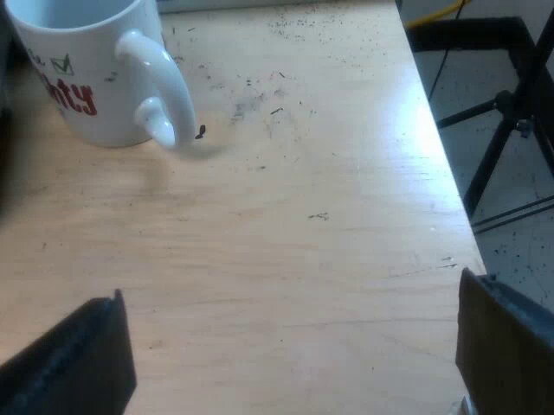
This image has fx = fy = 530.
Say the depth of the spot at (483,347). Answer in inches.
The camera is 3.8 inches from the spot at (483,347).
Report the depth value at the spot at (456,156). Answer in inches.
51.3 inches.
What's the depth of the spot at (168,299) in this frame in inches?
It's roughly 11.7 inches from the lens.
